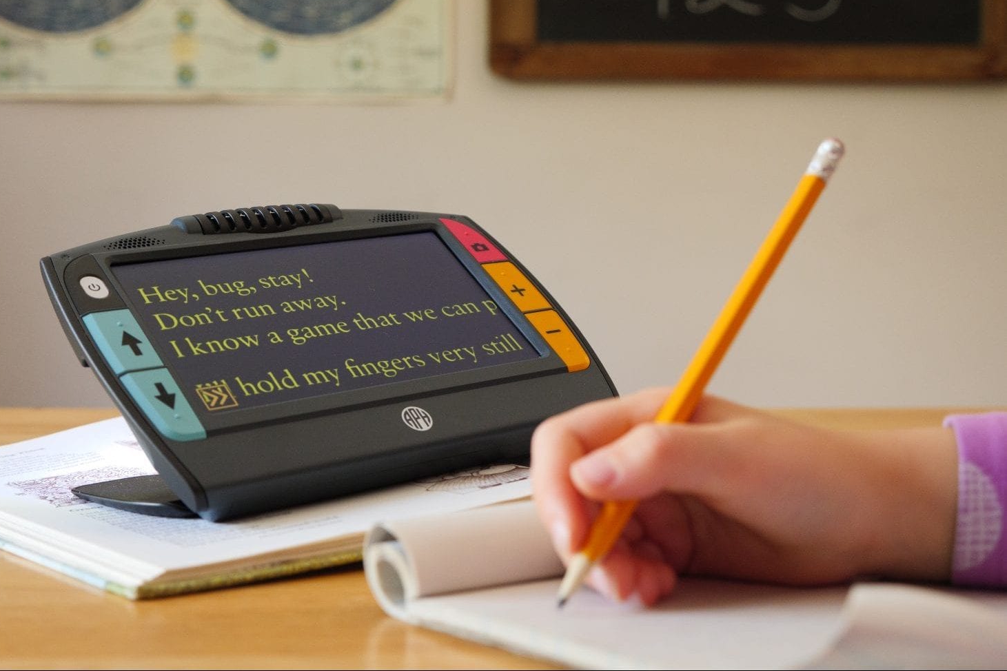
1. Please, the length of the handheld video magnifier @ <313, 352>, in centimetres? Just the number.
20.8
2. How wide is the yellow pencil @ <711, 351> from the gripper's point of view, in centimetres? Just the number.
0.7
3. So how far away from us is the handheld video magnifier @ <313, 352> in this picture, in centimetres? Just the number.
70.8
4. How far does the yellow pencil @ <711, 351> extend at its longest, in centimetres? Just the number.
16.7
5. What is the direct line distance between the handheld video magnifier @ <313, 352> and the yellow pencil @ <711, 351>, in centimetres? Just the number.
21.2
